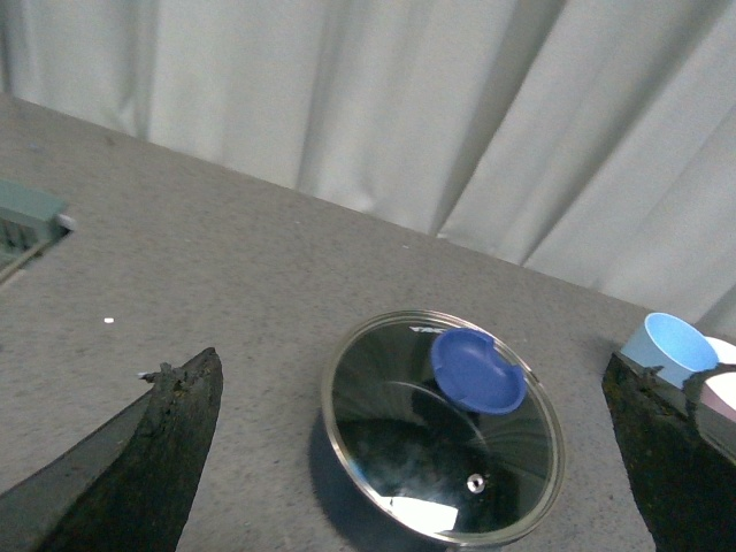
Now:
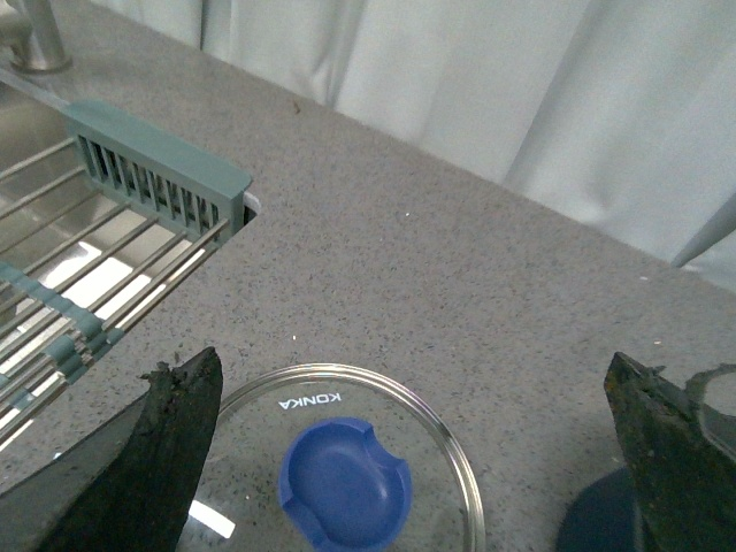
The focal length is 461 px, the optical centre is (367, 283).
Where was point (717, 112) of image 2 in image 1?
[418, 121]
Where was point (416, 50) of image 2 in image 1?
[203, 87]
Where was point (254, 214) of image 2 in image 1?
[69, 231]
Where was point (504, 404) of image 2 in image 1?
[284, 344]
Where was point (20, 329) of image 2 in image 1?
out of view
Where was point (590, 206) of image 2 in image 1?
[362, 198]
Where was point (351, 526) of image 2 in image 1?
hidden
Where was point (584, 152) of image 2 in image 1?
[347, 157]
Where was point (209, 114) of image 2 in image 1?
[21, 151]
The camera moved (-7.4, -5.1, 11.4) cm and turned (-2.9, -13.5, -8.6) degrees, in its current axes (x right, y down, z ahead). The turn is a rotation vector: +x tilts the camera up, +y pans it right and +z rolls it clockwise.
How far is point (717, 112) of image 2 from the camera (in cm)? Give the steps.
Match in image 1: (418, 121)
Lens distortion: small
Corrected for the turn = (418, 121) rotated by (2.9, 13.5, 8.6) degrees = (563, 102)
Shift in x = 563 − 717 = -154 px
Pixels from centre = 563 − 367 = 196 px
Depth = (focal length × move right − pixels from centre × move ahead) ÷ shift = (461 × (-7.4) − 196 × 11.4) ÷ (-154) = (-3411.4 − 2234.4) ÷ (-154) = -5645.8 ÷ (-154) = 36.7 cm
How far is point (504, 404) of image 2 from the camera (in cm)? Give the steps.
Match in image 1: (284, 344)
Lens distortion: small
Corrected for the turn = (284, 344) rotated by (2.9, 13.5, 8.6) degrees = (387, 315)
Shift in x = 387 − 504 = -117 px
Pixels from centre = 387 − 367 = 20 px
Depth = (focal length × move right − pixels from centre × move ahead) ÷ shift = (461 × (-7.4) − 20 × 11.4) ÷ (-117) = (-3411.4 − 228) ÷ (-117) = -3639.4 ÷ (-117) = 31.1 cm
